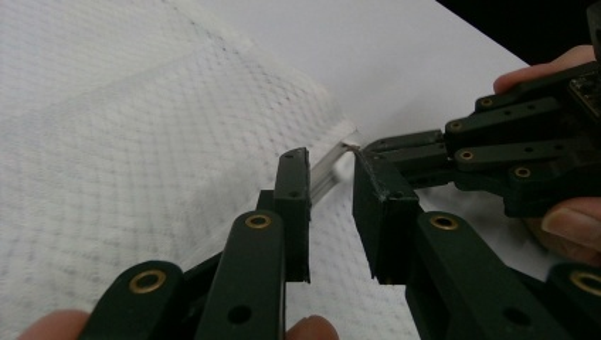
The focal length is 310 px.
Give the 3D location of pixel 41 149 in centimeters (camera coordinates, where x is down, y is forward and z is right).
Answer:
(-0.9, 12.9, -10.9)

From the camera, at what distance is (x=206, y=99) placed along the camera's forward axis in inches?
6.68

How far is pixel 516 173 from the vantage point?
12.4cm

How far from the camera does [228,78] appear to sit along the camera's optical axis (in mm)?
184

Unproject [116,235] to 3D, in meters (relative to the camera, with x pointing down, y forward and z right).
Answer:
(0.026, 0.120, -0.072)

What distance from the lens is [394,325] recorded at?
0.443 ft

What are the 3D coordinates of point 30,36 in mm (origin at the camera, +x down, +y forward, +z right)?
(-68, 156, -138)

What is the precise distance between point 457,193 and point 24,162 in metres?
0.221

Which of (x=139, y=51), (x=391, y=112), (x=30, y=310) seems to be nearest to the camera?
(x=30, y=310)

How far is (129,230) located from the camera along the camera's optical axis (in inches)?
4.81

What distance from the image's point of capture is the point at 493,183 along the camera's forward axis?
5.22 inches

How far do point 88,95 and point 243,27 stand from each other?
112 mm

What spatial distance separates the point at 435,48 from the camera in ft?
0.958

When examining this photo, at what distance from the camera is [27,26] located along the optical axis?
0.520ft

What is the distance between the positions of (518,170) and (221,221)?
12.6cm

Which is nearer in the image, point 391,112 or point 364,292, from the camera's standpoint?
point 364,292

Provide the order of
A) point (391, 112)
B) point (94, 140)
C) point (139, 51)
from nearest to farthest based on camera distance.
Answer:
1. point (94, 140)
2. point (139, 51)
3. point (391, 112)

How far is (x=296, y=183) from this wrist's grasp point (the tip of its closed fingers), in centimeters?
3.1

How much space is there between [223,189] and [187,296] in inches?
3.27

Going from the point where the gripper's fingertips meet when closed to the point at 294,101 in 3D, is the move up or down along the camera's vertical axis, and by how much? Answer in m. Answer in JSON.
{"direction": "up", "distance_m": 0.049}

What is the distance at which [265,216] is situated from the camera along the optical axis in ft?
0.242

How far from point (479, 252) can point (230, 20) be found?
0.702 feet

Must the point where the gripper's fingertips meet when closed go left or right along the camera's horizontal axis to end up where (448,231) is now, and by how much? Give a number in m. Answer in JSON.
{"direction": "right", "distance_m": 0.023}

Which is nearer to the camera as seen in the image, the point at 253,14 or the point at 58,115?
the point at 58,115

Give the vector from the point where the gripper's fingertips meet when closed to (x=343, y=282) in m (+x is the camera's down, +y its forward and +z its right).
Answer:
(0.044, 0.027, 0.010)

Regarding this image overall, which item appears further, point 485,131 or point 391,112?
point 391,112

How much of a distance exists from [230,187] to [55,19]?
13.7 centimetres
